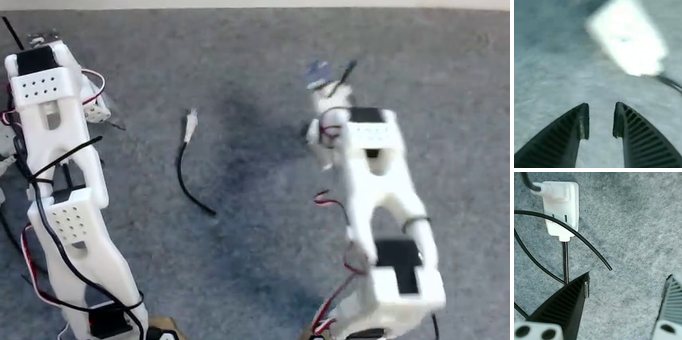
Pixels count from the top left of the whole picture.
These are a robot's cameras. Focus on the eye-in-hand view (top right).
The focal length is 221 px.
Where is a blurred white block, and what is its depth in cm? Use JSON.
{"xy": [628, 33], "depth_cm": 16.3}
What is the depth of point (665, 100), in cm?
17.7
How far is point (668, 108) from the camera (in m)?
0.178
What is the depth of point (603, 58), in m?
0.163
